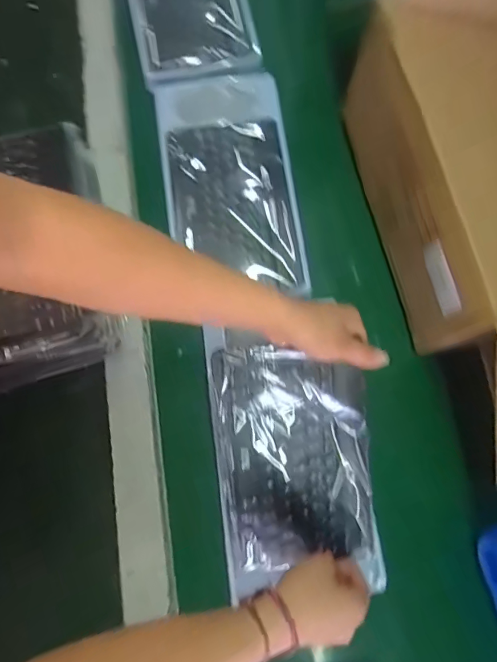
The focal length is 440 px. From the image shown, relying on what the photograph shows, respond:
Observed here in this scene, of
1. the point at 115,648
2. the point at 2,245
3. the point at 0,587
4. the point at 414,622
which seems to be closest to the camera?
the point at 2,245

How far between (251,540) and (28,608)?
287mm

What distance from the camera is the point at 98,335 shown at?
456 mm

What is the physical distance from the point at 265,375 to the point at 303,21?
0.827 m

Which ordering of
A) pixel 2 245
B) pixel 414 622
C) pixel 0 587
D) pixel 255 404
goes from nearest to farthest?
1. pixel 2 245
2. pixel 255 404
3. pixel 0 587
4. pixel 414 622

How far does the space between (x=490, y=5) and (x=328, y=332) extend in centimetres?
45.0

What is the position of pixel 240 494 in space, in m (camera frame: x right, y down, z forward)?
(-0.008, 0.170, 0.459)

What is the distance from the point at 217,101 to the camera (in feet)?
2.027

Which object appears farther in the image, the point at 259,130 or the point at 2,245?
the point at 259,130

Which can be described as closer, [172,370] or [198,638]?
[198,638]

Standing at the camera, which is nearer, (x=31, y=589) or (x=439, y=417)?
(x=31, y=589)

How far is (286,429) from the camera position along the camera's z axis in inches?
17.54

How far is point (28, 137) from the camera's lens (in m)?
0.509

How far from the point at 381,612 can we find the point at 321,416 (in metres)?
1.080

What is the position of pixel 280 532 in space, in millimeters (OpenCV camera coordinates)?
(33, 212, 464)

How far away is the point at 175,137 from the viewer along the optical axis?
0.599 meters

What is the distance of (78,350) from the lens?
45.9cm

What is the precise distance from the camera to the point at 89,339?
45.4cm

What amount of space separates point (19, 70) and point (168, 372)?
0.509 metres

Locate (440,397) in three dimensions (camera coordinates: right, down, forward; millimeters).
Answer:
(365, 127, 838)

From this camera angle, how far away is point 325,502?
46.1 centimetres

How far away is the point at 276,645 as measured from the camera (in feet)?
1.186

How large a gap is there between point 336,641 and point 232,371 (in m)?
0.251
